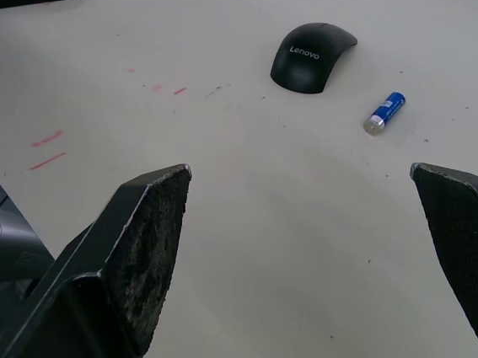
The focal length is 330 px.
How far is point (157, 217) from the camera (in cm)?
7.4
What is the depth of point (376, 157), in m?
0.225
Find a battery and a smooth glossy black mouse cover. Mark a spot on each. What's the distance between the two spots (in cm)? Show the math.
Battery: at (389, 109), depth ≈ 24.9 cm
Smooth glossy black mouse cover: at (309, 50), depth ≈ 26.7 cm
Gap in the image plane ≈ 7.6 cm
Depth gap = 26.7 − 24.9 = 1.8 cm
Distance = √(gap in the image plane² + depth gap²) = √(7.6² + 1.8²) = 7.8 cm
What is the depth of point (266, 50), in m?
0.313
